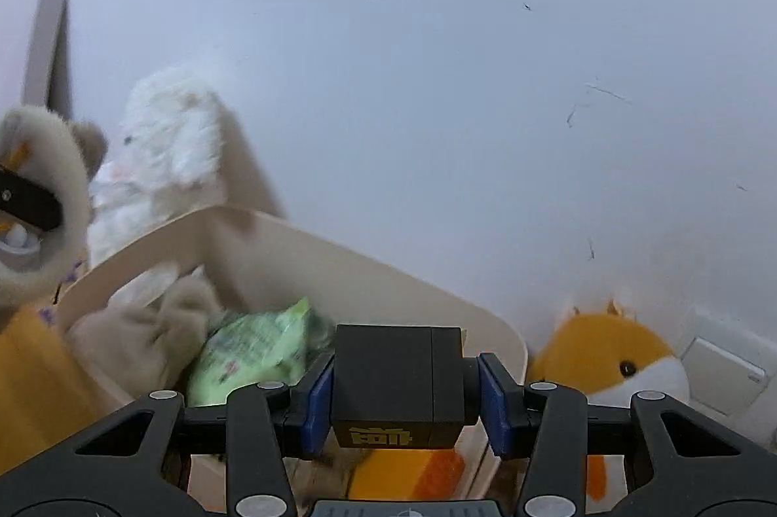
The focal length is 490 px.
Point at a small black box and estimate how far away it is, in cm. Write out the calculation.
Location: (396, 376)
Edge pixels: (396, 448), (399, 326)
Apparent size = sqrt((399 - 396)**2 + (448 - 326)**2) = 122 px
Actual size ~ 3.2 cm
Distance from the camera = focal length * actual size / apparent size = 490 * 3.2 / 122 = 12.9 cm
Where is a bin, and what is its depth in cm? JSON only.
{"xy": [261, 264], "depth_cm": 38.8}
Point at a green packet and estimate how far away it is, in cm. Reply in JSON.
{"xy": [253, 347], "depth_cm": 28.8}
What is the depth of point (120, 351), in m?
0.256
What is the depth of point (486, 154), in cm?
32.9
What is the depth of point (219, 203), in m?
0.392
